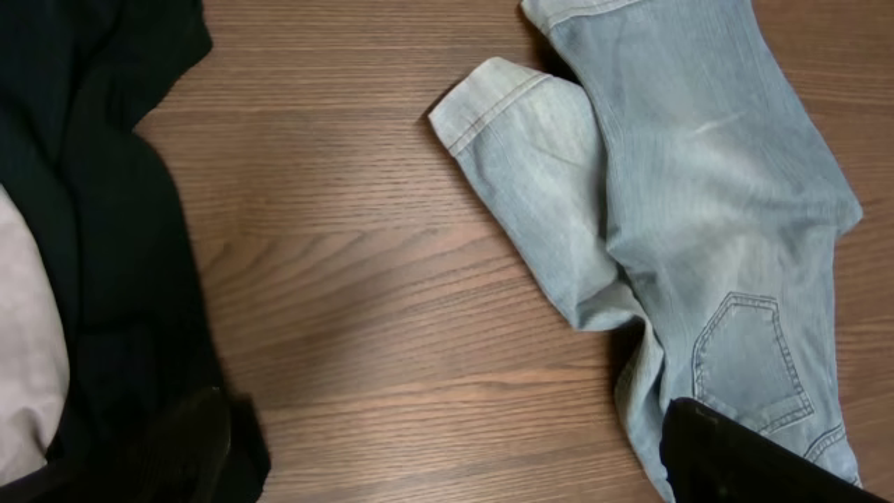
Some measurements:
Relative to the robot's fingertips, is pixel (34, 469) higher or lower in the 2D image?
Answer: lower
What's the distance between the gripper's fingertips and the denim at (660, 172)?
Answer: 361 millimetres
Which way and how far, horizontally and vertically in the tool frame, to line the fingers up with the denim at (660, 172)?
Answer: right: 182 millimetres; down: 37 millimetres
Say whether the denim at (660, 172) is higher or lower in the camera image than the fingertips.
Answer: higher
